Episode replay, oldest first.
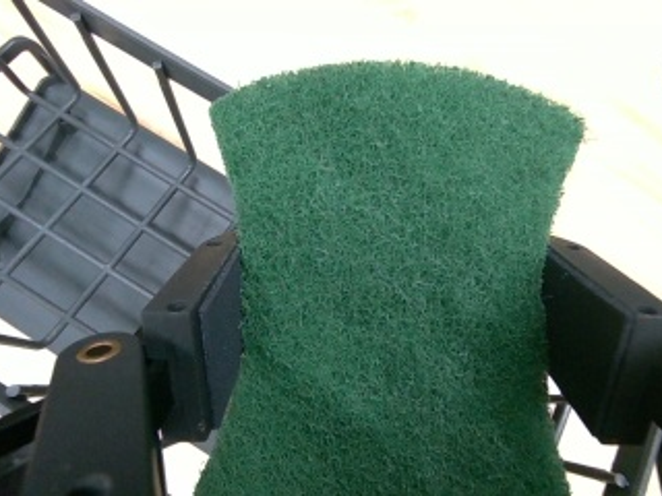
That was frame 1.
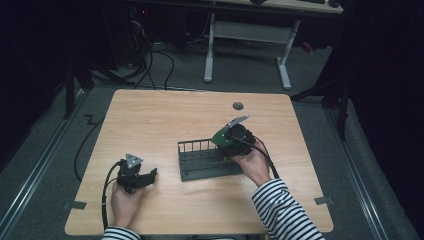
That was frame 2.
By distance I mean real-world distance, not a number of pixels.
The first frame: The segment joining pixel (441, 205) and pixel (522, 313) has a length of 2.5 cm.
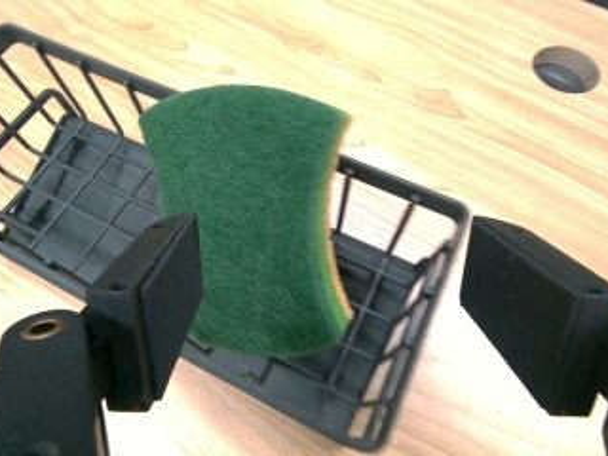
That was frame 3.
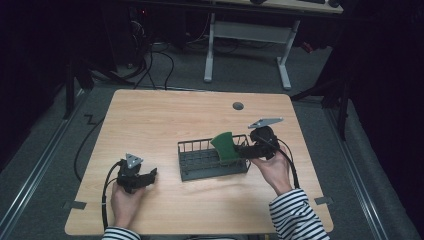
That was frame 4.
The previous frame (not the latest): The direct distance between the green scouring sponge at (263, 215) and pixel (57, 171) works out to 16.2 cm.
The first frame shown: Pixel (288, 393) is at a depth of 8.1 cm.
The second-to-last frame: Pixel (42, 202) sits 23.4 cm from the camera.
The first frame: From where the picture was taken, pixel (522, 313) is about 8.1 cm away.
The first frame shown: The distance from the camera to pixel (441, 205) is 7.7 cm.
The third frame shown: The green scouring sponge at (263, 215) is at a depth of 14.4 cm.
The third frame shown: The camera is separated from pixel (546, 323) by 7.3 cm.
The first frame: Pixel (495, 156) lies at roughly 7.8 cm from the camera.
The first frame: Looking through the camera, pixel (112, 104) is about 22.8 cm away.
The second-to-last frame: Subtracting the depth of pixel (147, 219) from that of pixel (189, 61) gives 9.1 cm.
